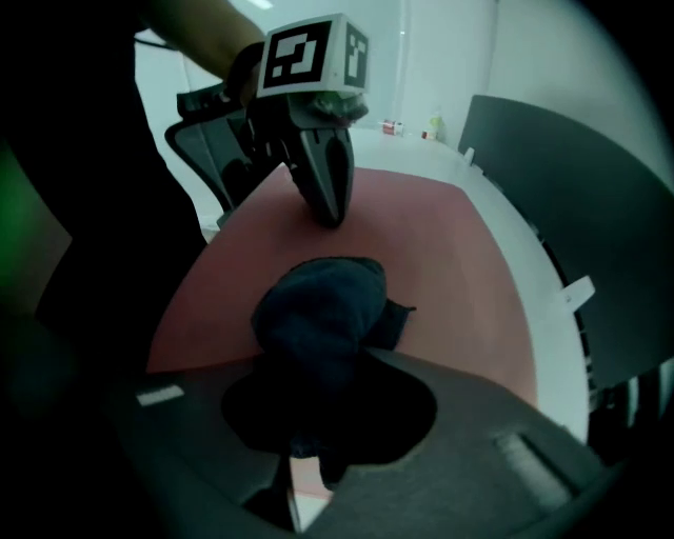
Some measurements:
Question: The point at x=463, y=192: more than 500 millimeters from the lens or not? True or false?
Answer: false

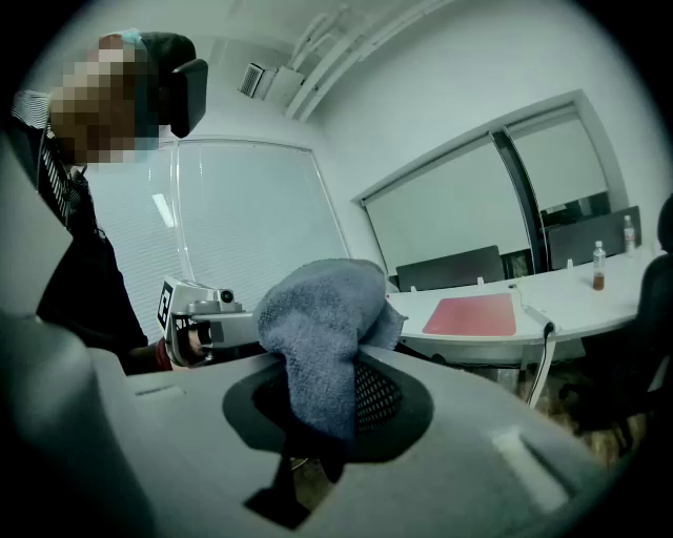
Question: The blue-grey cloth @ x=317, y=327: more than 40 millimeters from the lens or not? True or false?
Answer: true

